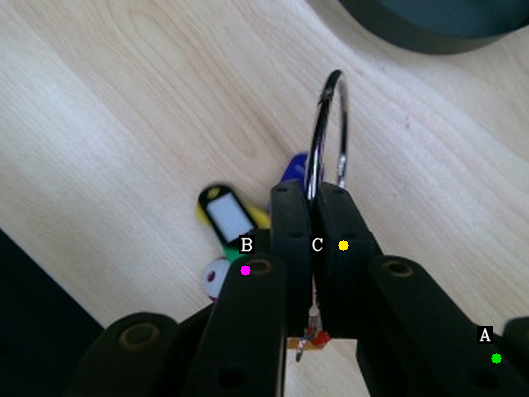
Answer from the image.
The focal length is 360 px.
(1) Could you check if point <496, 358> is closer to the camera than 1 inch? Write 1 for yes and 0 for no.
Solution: 0
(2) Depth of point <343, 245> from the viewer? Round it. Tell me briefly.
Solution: It's 3 inches away.
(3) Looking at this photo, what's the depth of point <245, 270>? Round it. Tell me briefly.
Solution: It's 3 inches away.
